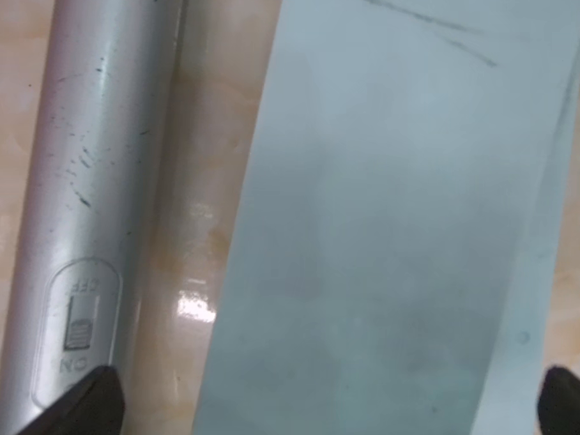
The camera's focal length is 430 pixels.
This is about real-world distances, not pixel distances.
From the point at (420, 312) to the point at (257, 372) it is 4.0 centimeters.
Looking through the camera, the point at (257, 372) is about 10.5 centimeters away.
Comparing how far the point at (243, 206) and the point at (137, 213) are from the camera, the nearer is the point at (243, 206).
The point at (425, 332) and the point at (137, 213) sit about 8.2 centimeters from each other.
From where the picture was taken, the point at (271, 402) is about 10.7 centimeters away.
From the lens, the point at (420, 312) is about 9.8 centimeters away.
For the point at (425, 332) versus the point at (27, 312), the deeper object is the point at (27, 312).
